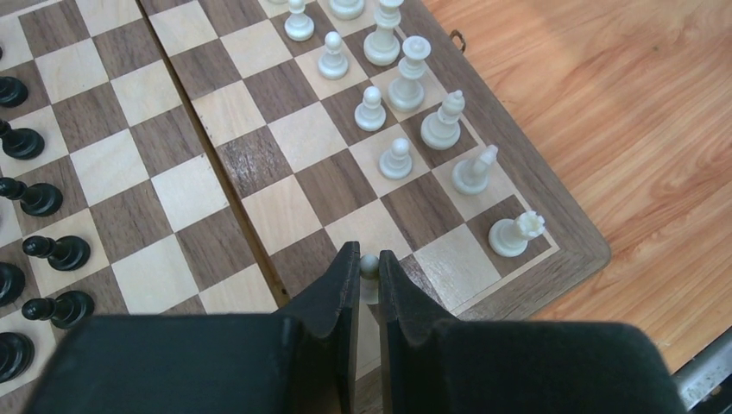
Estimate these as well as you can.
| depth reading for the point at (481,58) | 24 cm |
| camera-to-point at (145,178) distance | 18 cm |
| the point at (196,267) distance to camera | 16 cm |
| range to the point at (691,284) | 20 cm |
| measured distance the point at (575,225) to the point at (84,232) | 23 cm |
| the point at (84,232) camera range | 17 cm |
